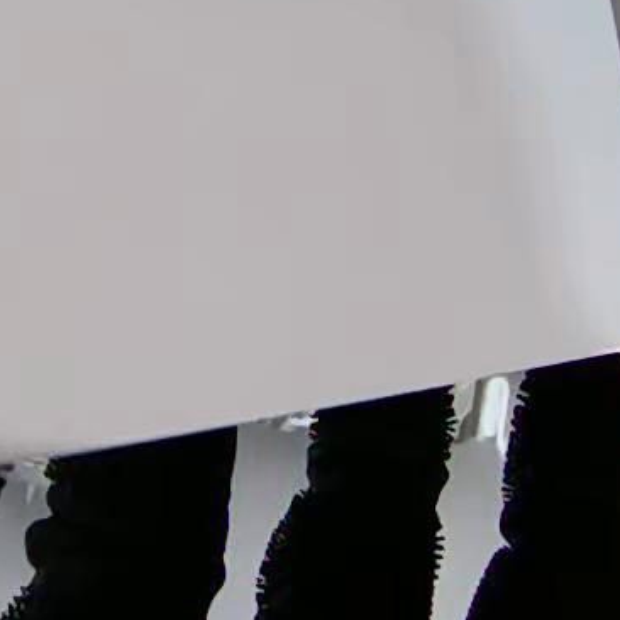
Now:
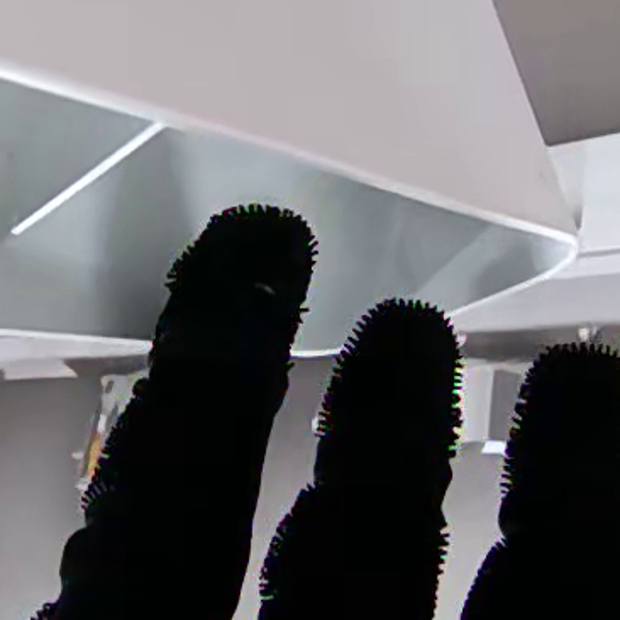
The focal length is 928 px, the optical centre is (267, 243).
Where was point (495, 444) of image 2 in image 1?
hidden
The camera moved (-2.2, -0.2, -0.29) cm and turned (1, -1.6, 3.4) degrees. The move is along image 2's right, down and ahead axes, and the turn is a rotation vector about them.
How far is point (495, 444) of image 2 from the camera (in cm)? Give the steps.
In image 1: hidden, so can't triangulate
Estimated depth ≈ 41.8 cm
